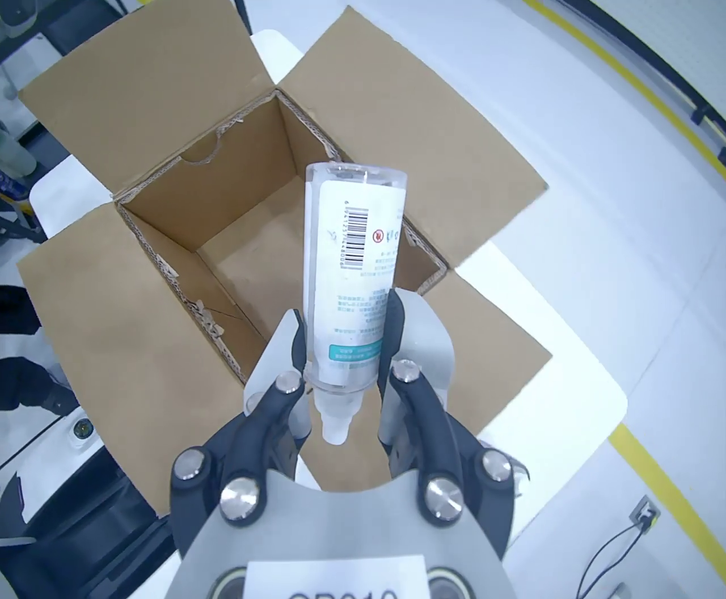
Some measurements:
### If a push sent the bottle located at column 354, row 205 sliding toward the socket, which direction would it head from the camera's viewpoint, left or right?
right

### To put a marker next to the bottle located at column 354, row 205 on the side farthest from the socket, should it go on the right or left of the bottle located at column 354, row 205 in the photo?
left

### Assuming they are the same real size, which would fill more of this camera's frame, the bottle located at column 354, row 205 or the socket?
the bottle

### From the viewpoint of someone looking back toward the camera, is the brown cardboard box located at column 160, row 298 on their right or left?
right

